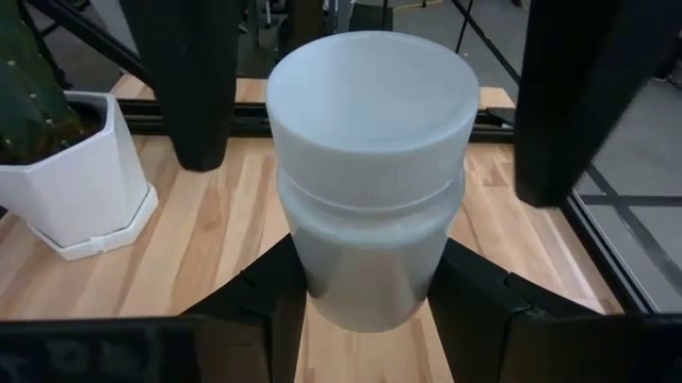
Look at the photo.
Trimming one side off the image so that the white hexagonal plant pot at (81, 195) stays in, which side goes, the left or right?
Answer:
Right
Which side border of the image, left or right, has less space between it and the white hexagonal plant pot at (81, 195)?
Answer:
Left
